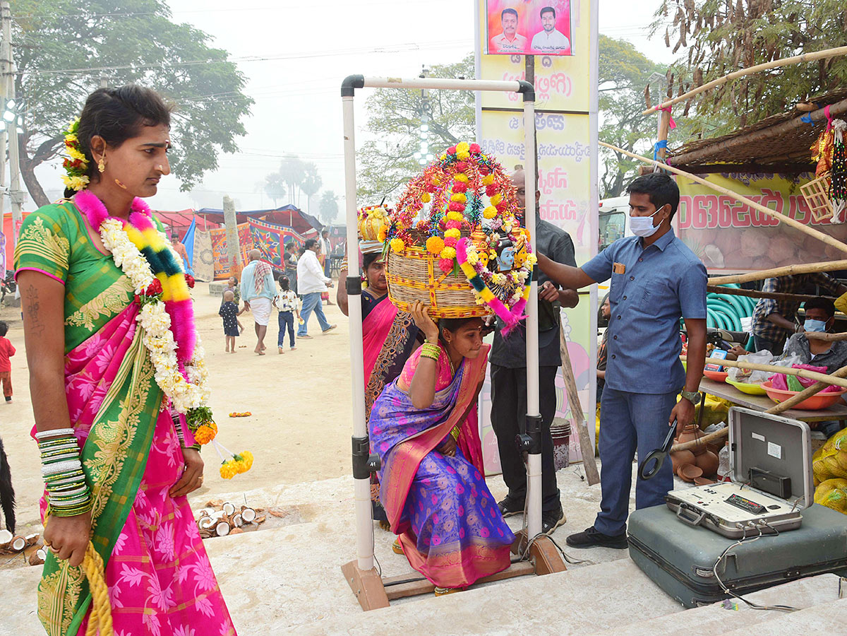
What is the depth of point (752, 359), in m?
4.805
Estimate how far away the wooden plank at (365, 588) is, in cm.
303.1
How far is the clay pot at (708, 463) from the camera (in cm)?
465.2
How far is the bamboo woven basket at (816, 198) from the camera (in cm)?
491.6
